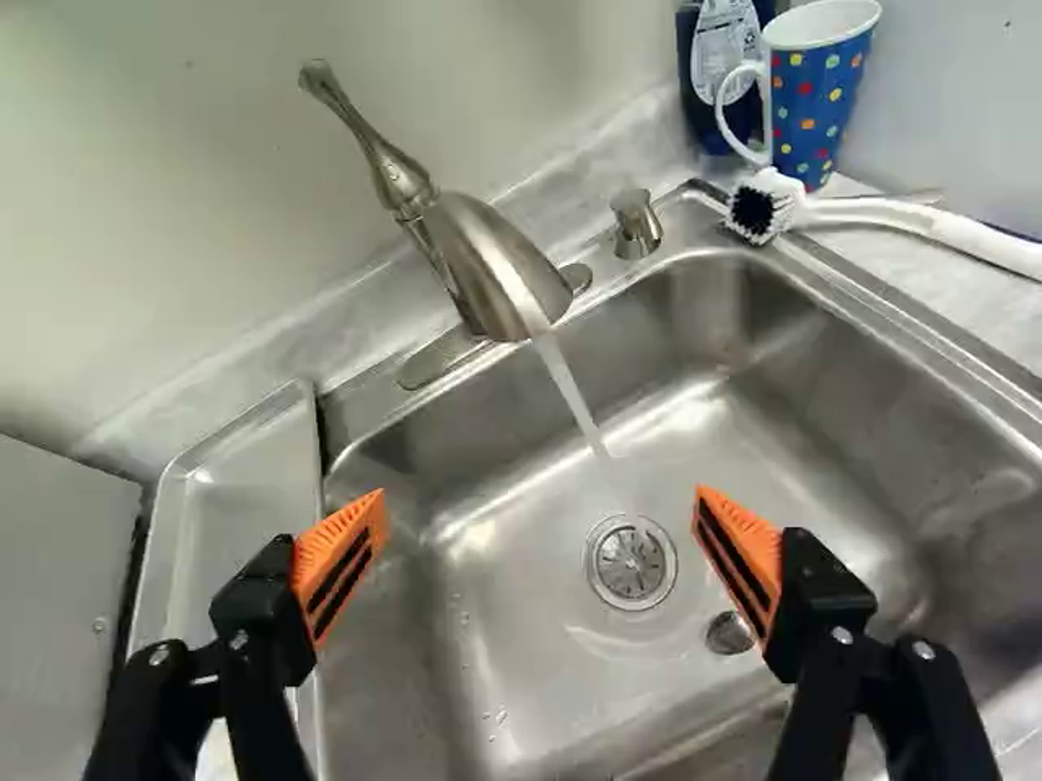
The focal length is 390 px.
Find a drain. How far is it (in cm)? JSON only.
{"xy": [630, 557], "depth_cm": 49.4}
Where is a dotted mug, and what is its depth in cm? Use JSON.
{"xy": [816, 44], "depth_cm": 29.9}
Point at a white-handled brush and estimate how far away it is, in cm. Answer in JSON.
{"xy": [769, 204], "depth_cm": 35.8}
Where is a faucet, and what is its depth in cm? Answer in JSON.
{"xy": [505, 285], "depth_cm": 19.9}
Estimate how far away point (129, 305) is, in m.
0.39
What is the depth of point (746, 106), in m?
0.38
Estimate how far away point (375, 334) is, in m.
0.50
